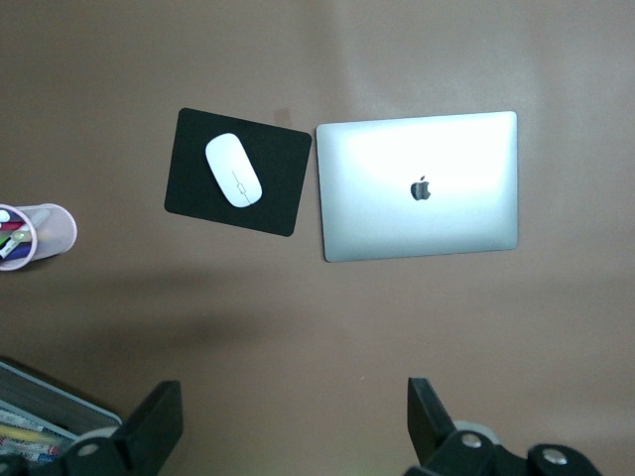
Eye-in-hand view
Q: Pushing it away from the image centre, which direction does the silver-grey laptop go: left or right?
A: right
Q: Mirror this picture across its horizontal midline: is the silver-grey laptop now right or left of centre?
A: right
Q: If a report wrongly lists one of the white mouse or the silver-grey laptop as the smaller, which one does it list?
A: the silver-grey laptop
